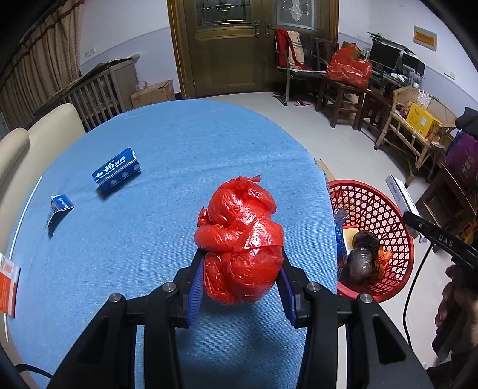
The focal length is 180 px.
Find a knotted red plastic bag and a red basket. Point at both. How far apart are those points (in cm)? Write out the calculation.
Knotted red plastic bag: pixel (239, 235), depth ≈ 9.1 cm
Red basket: pixel (370, 211), depth ≈ 32.9 cm
Difference across the image ≈ 29.3 cm
Depth difference = 32.9 − 9.1 = 23.8 cm
Straight-line distance = √(difference across the image² + depth difference²) = √(29.3² + 23.8²) = 37.7 cm
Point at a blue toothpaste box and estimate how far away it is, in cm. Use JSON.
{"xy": [123, 166], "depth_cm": 24.9}
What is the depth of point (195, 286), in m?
0.080
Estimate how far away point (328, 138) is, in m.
1.431
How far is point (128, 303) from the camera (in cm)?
6.4
